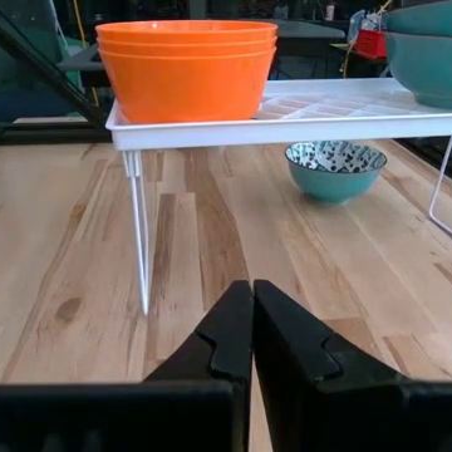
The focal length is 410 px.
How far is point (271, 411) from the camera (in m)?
0.081
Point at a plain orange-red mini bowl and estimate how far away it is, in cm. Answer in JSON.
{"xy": [256, 45], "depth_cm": 25.8}
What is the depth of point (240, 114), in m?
0.285
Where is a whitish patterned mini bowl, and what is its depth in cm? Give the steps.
Location: (324, 181)
Opposite edges: (290, 172), (379, 172)
Apparent size = 379 - 290 = 89 px
True size ≈ 9.9 cm
Depth = focal length × true size / apparent size = 410 × 9.9 / 89 = 45.6 cm
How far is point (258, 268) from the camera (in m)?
0.385
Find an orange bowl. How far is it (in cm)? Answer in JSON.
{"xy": [171, 88], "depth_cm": 25.6}
